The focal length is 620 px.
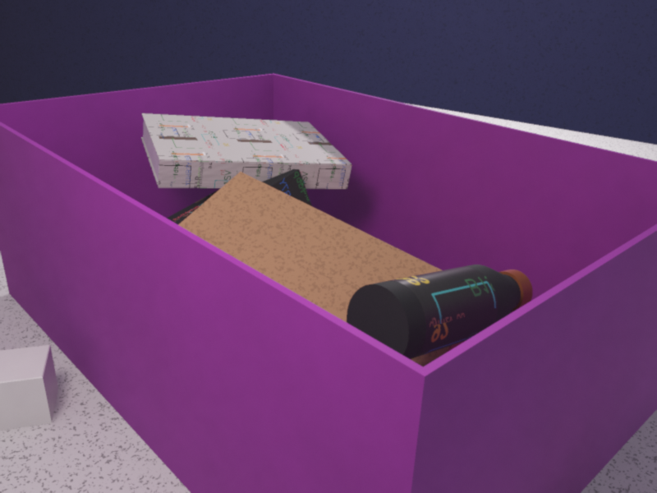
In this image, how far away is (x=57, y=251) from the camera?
551mm

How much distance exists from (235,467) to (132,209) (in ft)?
0.594

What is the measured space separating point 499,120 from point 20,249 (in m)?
1.317

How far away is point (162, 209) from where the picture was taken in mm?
830

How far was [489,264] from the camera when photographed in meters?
0.694

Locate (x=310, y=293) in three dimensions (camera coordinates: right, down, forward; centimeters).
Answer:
(-1.3, 3.4, 44.8)

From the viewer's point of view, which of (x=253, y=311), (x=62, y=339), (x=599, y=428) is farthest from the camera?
(x=62, y=339)

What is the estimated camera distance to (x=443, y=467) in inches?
11.25

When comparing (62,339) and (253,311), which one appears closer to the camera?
(253,311)

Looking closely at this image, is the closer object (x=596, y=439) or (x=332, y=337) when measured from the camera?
(x=332, y=337)

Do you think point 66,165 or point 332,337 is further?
point 66,165

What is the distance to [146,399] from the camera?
0.484m

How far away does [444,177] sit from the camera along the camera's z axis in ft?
2.320

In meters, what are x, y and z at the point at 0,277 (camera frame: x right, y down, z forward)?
(-0.408, 0.038, 0.765)

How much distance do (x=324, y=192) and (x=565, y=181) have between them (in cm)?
35.8

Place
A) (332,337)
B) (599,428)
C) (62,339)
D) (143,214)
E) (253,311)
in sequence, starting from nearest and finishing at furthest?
1. (332,337)
2. (253,311)
3. (143,214)
4. (599,428)
5. (62,339)

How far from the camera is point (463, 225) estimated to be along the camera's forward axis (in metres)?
0.706

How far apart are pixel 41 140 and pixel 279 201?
1.135 feet

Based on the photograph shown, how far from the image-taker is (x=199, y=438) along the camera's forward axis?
427mm

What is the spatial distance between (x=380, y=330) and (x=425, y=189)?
1.363ft

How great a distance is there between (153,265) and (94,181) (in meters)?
0.088

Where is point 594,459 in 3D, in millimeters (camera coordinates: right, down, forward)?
(206, 165, 476)

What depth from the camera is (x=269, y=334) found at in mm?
322
